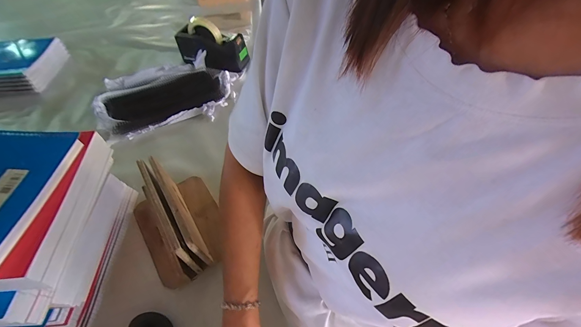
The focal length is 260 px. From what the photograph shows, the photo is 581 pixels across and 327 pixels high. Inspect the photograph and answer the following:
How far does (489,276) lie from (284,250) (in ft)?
0.842

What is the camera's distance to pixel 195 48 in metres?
0.742

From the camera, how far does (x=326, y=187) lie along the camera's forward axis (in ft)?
0.732

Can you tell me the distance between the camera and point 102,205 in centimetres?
47.3

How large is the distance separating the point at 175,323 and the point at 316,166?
0.357 metres

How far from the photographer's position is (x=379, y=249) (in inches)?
7.79

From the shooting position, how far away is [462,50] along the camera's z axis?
0.463 ft

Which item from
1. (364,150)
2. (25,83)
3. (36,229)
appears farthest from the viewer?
(25,83)

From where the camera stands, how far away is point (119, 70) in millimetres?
788

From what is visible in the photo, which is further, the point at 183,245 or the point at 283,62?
the point at 183,245

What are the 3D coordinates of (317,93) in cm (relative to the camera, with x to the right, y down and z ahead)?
(2.2, -5.7, 21.6)

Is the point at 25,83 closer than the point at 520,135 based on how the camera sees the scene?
No

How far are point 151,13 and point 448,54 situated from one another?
1.143 m

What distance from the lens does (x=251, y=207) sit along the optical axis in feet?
1.133

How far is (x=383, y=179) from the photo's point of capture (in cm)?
18.9

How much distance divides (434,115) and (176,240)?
1.155 feet

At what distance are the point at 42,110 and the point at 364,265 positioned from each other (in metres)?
0.854

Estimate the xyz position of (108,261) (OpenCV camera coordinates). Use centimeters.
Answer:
(-31.4, 16.9, 45.6)

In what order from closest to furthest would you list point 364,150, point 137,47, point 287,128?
point 364,150 < point 287,128 < point 137,47

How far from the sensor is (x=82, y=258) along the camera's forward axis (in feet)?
1.320

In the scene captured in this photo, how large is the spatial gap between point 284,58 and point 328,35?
4.4cm

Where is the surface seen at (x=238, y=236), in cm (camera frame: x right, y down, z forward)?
(-6.7, 9.4, 34.2)

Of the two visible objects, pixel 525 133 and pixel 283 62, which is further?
pixel 283 62
